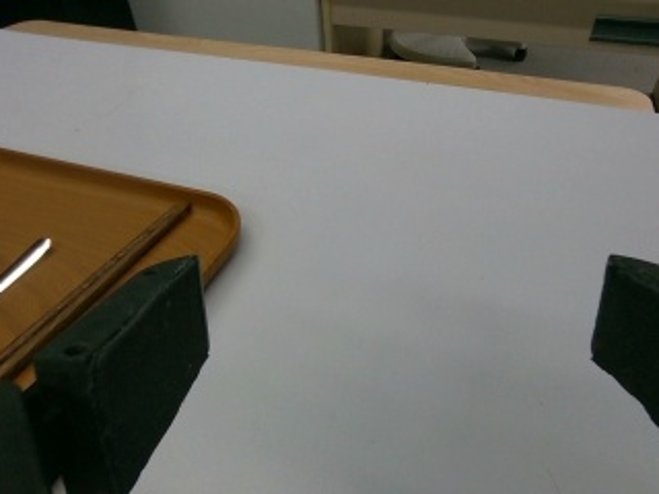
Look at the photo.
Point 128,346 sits sixty-nine millimetres from the camera.
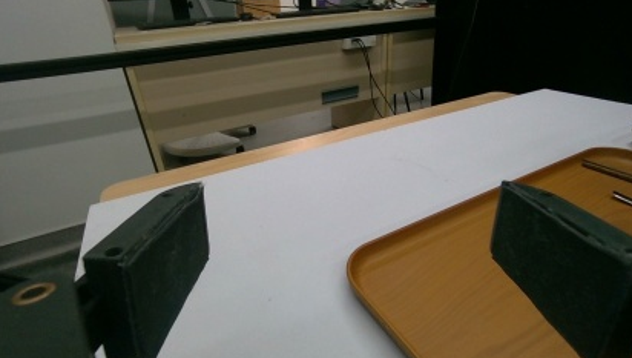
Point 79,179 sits one thousand two hundred twenty-one millimetres from the camera.
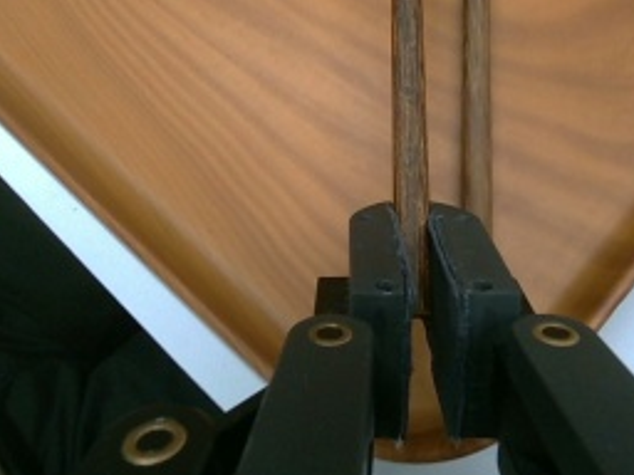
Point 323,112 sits one hundred thirty-nine millimetres from the camera.
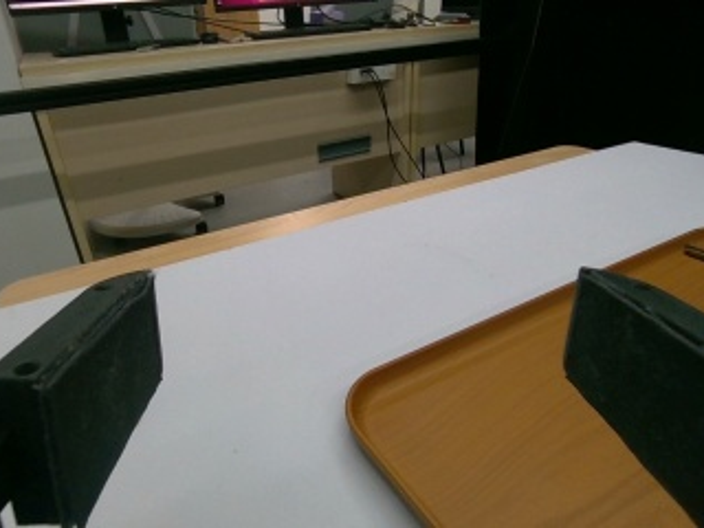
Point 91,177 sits one thousand two hundred thirty-seven millimetres from the camera.
